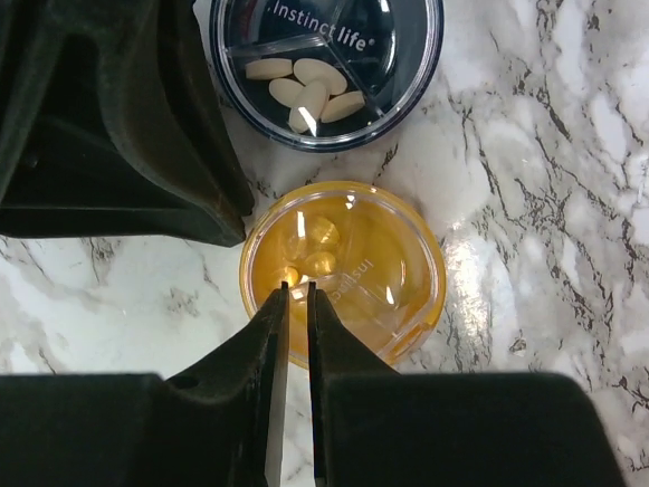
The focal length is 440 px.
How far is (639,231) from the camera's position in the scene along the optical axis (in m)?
0.158

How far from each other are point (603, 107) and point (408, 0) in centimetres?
7.7

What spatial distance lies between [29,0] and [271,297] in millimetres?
97

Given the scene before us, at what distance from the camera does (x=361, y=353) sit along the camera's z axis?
0.090 m

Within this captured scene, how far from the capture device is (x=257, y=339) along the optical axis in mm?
100

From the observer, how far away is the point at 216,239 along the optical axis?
0.158m

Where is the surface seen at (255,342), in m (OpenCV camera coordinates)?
(-0.015, 0.022, 0.097)

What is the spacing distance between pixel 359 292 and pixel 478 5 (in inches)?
4.25

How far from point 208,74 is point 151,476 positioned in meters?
0.109

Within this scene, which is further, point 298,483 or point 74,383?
point 298,483

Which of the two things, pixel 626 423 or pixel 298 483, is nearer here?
pixel 626 423

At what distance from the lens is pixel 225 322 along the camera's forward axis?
19.0 cm

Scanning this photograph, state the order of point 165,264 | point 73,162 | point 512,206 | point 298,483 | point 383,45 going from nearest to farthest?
point 73,162 < point 383,45 < point 512,206 < point 165,264 < point 298,483

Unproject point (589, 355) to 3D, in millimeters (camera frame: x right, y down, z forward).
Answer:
(104, 44, 173)

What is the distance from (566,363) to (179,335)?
6.41 inches

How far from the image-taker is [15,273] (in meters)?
0.198

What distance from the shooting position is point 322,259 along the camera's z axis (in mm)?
165

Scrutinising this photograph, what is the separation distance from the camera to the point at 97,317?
199 mm

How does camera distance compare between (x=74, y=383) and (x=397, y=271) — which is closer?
(x=74, y=383)

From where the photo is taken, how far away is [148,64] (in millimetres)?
77

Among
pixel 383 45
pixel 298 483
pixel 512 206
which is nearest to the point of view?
pixel 383 45

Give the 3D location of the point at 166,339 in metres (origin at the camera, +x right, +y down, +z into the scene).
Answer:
(-0.071, 0.043, 0.196)

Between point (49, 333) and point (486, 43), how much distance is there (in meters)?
0.223
